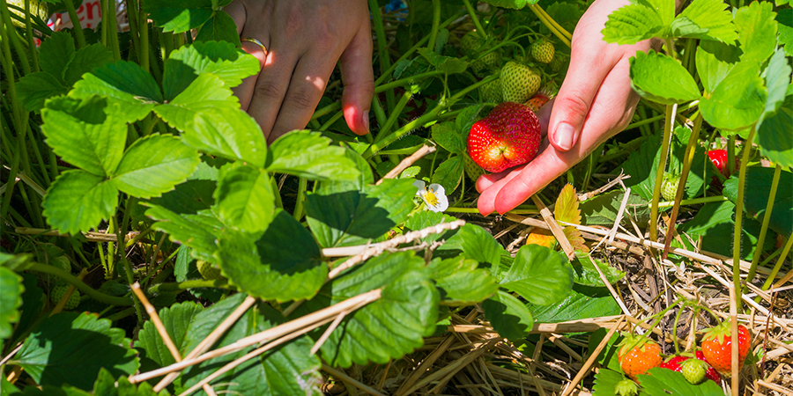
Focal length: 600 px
**Question:** What is the depth value of the orange strawberry seen at (724,348)? Tell me briefly.
**Answer:** 29.7 cm from the camera.

**Question:** Not the length, the width: how wide is the orange strawberry seen at (724,348)? Tell me briefly.
**Answer:** Just about 2.5 cm.

